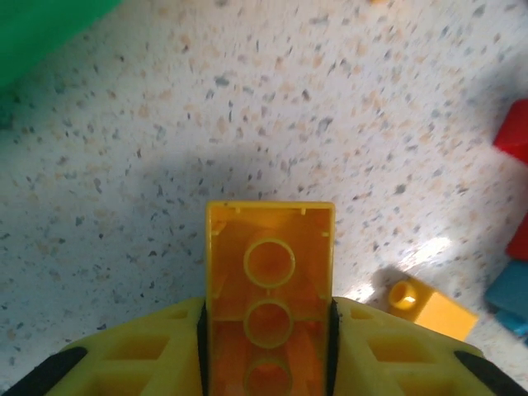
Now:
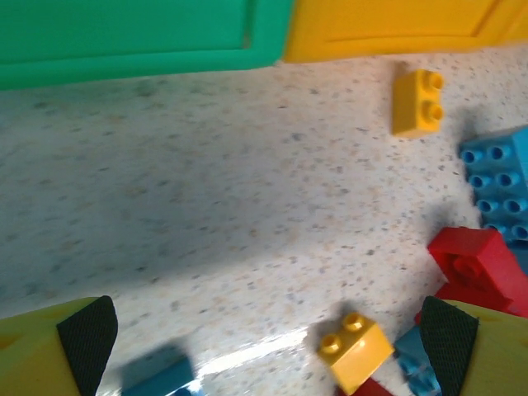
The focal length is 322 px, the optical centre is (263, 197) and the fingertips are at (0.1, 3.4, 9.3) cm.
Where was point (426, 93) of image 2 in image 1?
out of view
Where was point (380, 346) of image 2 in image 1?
[455, 316]
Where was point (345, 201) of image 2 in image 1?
[332, 136]
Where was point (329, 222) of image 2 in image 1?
[319, 174]
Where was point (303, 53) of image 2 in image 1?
out of view
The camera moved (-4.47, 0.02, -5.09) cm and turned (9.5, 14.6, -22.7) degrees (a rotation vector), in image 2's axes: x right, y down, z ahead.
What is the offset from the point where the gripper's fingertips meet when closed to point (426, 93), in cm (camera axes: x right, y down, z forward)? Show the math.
Same point in image 1: out of view, so can't triangulate
Estimated depth: about 16.5 cm
Right of the camera = (x - centre x) * depth / focal length = (426 - 263) * 16.5 / 322 = 8.4 cm
Down from the camera = (y - centre y) * depth / focal length = (93 - 197) * 16.5 / 322 = -5.3 cm
From the fingertips = (right, down, depth) - fingertips = (8.4, -5.3, 16.5) - (0.1, 3.4, 9.3) = (8.3, -8.7, 7.2) cm
Would the fingertips close on that exact spot? no
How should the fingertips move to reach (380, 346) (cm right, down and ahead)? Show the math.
Same point in image 1: (455, 316)
Lens distortion: small
Corrected for the turn = (455, 316) rotated by (-9.5, -14.6, 22.7) degrees = (302, 417)
Shift in x = 302 - 380 = -78 px
Pixels from centre = 302 - 263 = 39 px
Depth = (focal length * move right - pixels from centre * move ahead) / shift = (322 * (-4.47) - 39 * (-5.09)) / (-78) = (-1439.34 - (-198.51)) / (-78) = -1240.83 / (-78) = 15.9 cm
Right of the camera = (x - centre x) * depth / focal length = (380 - 263) * 15.9 / 322 = 5.8 cm
Down from the camera = (y - centre y) * depth / focal length = (346 - 197) * 15.9 / 322 = 7.4 cm
From the fingertips = (right, down, depth) - fingertips = (5.8, 7.4, 15.9) - (0.1, 3.4, 9.3) = (5.7, 4.0, 6.6) cm
Would the fingertips close on that exact spot? no
